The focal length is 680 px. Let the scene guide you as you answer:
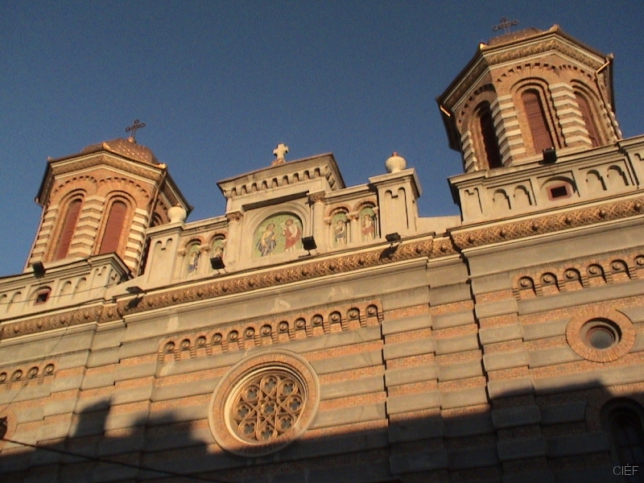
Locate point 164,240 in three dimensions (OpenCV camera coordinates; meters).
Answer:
(-3.89, -0.03, 16.70)

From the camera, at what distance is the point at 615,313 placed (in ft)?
37.8

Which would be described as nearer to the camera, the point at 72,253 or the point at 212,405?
the point at 212,405

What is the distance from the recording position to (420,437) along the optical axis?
11.2 m

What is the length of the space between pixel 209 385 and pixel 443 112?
10784 mm

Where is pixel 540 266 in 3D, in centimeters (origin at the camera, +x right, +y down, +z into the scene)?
(406, 46, 1256)

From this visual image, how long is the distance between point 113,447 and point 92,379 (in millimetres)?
1945

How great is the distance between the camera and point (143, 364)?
14258 mm

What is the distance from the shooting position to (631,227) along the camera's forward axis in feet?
40.8

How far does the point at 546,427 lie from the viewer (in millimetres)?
10703

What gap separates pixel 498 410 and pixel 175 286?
772 cm

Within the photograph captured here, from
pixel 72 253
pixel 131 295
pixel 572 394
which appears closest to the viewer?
pixel 572 394

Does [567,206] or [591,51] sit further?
[591,51]

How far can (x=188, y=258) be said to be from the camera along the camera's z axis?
1638 centimetres

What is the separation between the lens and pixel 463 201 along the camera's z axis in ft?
47.3

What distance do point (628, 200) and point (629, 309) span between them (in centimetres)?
239

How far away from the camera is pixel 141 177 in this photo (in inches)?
822

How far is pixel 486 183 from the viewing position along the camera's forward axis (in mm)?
14547

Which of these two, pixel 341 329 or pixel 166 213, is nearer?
pixel 341 329

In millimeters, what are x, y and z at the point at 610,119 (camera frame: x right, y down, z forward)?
(7564, -3197, 17734)

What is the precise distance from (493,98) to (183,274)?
915 centimetres

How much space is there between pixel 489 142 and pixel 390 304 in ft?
22.8

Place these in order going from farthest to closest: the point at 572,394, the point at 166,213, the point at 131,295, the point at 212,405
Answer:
the point at 166,213 > the point at 131,295 > the point at 212,405 > the point at 572,394
